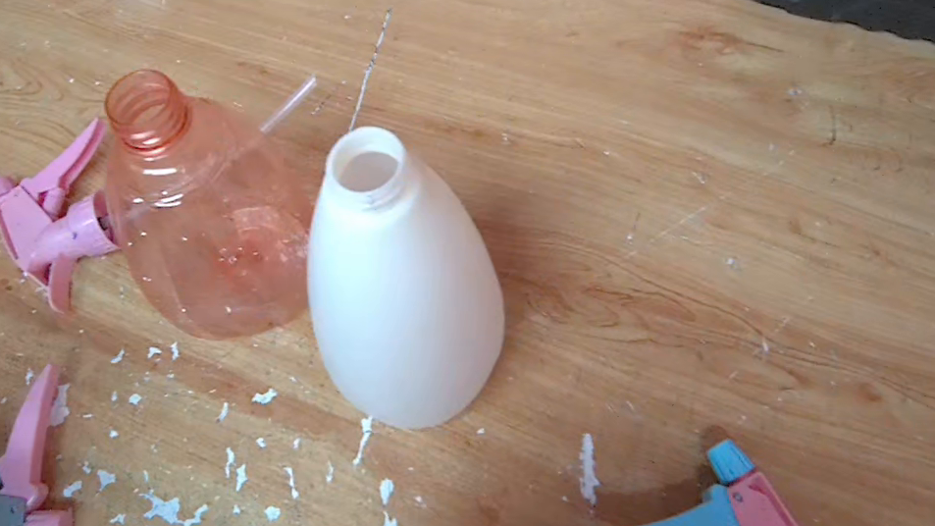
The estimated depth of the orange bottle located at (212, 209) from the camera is twenty-seven centimetres.
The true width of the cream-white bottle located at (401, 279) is seven centimetres.
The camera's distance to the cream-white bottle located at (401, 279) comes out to twenty-two centimetres.
